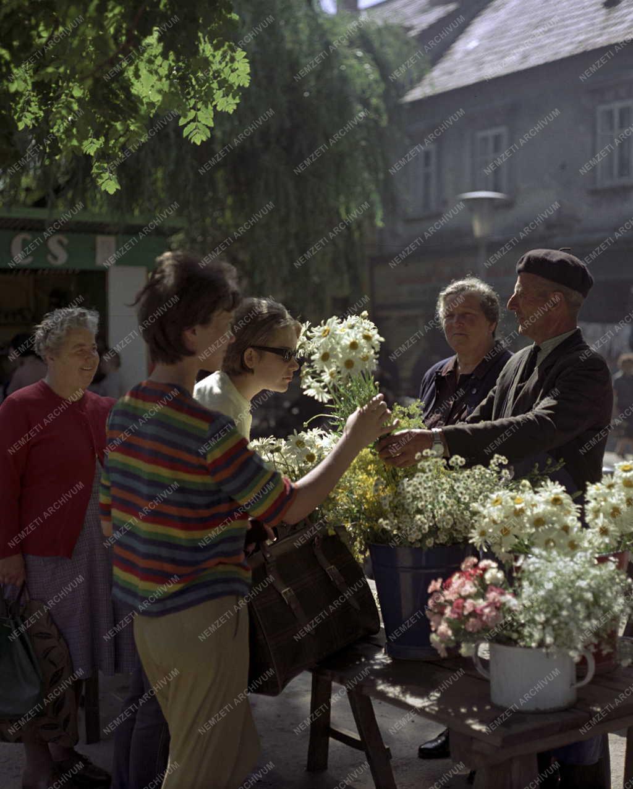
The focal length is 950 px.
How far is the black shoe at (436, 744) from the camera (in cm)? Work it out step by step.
Edge pixels: (418, 750), (450, 750)
Real size parallel to the image plane ≈ 12.7 cm
Size in pixels = 450 − 418 = 32 px
Depth = focal length × real size / size in pixels = 950 × 12.7 / 32 = 377.0 cm
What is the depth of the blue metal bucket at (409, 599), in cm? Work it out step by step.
Edge pixels: (421, 547), (421, 661)
Real size parallel to the image plane ≈ 32.0 cm
Size in pixels = 661 − 547 = 114 px
Depth = focal length × real size / size in pixels = 950 × 32.0 / 114 = 266.7 cm
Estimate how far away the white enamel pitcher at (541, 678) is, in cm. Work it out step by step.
Edge pixels: (472, 659), (595, 671)
Real size parallel to the image plane ≈ 29.6 cm
Size in pixels = √((595 − 472)² + (671 − 659)²) = 124 px
Depth = focal length × real size / size in pixels = 950 × 29.6 / 124 = 226.8 cm
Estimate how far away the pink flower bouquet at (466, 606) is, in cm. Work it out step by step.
Edge pixels: (470, 557), (470, 657)
Real size parallel to the image plane ≈ 24.5 cm
Size in pixels = 657 − 557 = 100 px
Depth = focal length × real size / size in pixels = 950 × 24.5 / 100 = 232.8 cm
